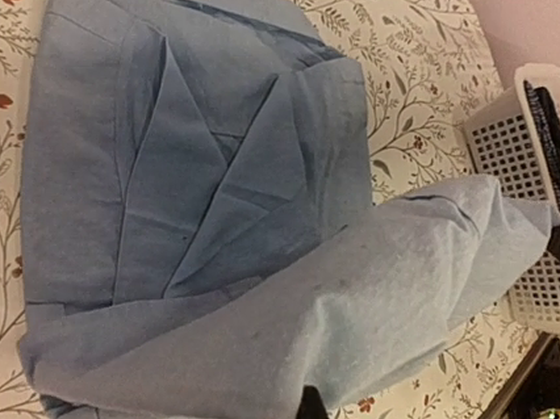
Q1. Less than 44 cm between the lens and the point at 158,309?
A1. Yes.

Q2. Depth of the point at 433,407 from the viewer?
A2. About 39.8 cm.

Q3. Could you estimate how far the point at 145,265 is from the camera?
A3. About 25.4 cm.

